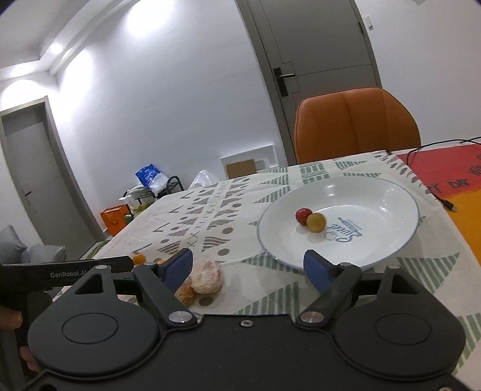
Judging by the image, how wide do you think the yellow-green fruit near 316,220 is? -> ~26 mm
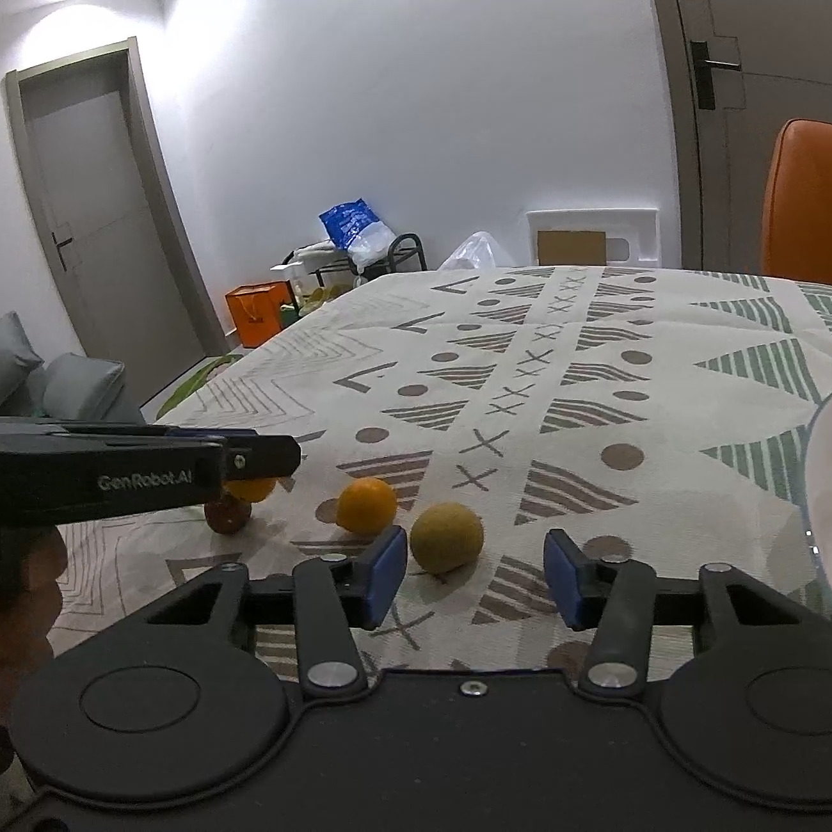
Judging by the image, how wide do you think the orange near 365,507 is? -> ~25 mm
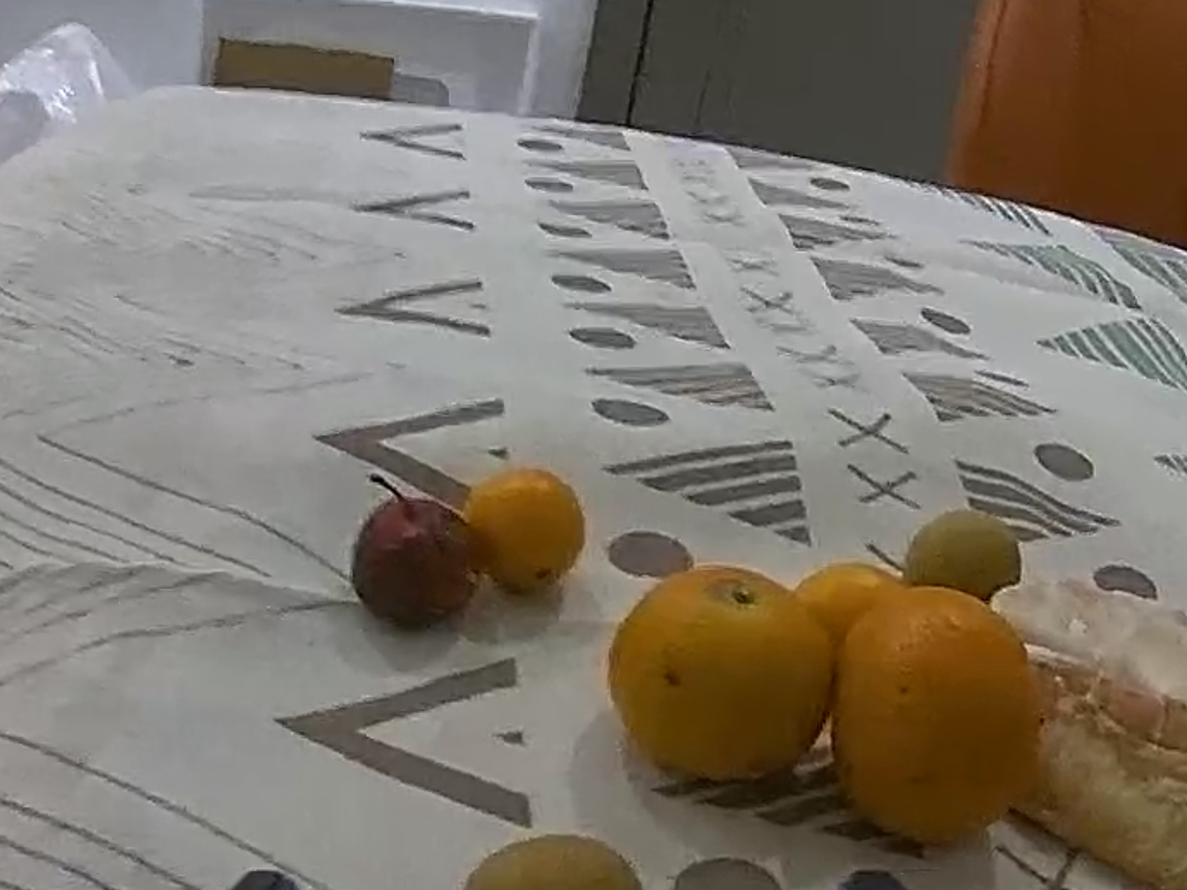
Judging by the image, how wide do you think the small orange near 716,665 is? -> ~38 mm
